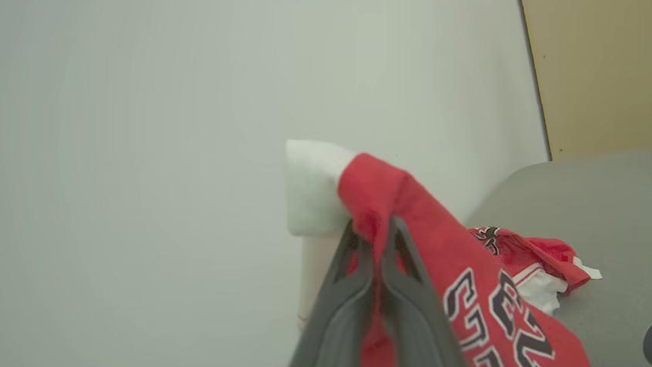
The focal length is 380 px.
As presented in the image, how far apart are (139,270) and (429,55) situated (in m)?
0.87

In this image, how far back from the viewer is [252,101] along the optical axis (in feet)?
2.05

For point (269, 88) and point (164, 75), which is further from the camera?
point (269, 88)

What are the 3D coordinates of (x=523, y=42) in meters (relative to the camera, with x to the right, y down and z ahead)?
(0.897, -0.646, 1.580)

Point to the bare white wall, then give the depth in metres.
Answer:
(81, 138), 0.464 metres

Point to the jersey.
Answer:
(498, 321)

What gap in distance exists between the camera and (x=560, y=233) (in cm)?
73.4

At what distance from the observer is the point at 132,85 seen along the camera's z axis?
0.51 metres

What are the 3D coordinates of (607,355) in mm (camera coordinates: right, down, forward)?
(354, 220, 423)

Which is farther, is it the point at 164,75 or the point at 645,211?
the point at 645,211

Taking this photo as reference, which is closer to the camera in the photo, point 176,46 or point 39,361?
point 39,361

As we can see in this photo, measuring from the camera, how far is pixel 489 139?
4.118 feet

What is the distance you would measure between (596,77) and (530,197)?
0.86 meters

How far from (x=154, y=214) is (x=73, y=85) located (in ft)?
0.57

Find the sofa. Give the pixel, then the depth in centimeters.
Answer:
[605,215], 73.2 centimeters

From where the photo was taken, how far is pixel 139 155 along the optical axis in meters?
0.51

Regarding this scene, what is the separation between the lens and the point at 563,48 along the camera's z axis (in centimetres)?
146.4

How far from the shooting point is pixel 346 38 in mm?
788

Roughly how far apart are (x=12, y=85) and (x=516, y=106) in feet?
5.14

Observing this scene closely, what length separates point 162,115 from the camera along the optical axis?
1.733ft
